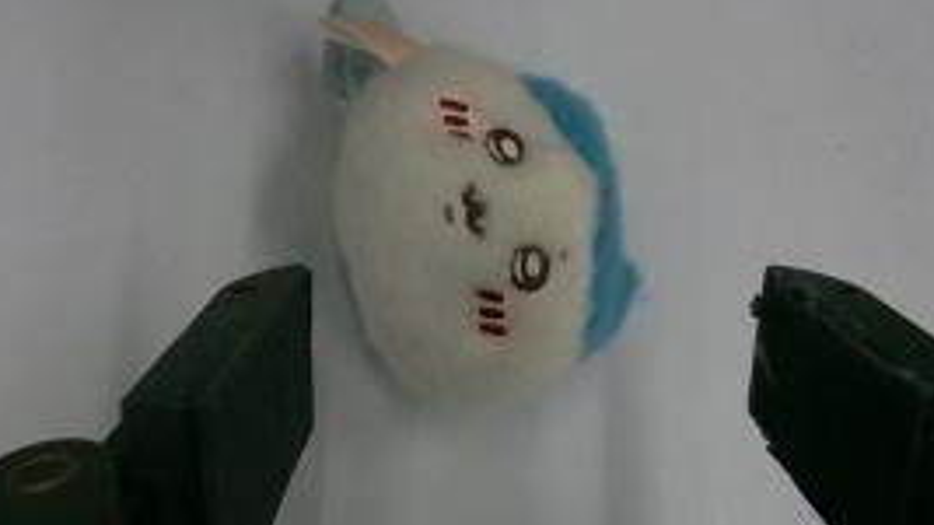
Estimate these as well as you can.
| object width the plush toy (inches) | 2 |
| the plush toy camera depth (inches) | 5 |
